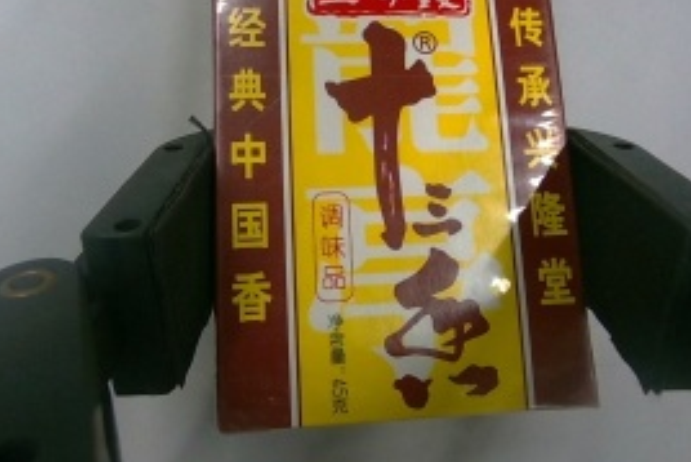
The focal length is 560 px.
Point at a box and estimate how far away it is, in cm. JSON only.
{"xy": [398, 300], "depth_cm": 7.8}
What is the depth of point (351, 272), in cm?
7.8
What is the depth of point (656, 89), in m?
0.127
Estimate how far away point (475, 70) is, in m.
0.086
